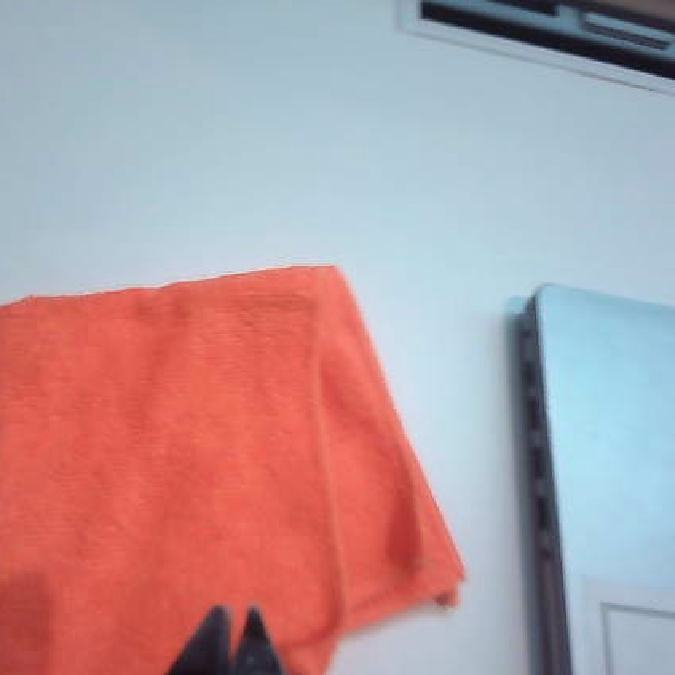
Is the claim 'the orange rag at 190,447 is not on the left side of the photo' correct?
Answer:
no
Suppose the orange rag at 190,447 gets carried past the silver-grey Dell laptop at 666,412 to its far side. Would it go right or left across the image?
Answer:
right
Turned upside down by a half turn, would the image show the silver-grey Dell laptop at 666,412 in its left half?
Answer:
yes
